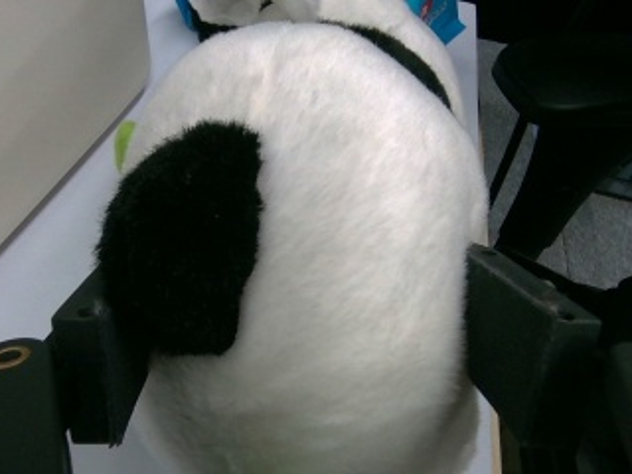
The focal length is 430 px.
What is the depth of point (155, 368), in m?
0.09
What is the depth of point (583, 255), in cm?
115.0
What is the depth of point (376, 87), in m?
0.08
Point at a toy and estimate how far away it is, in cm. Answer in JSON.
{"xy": [336, 247], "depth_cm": 7.7}
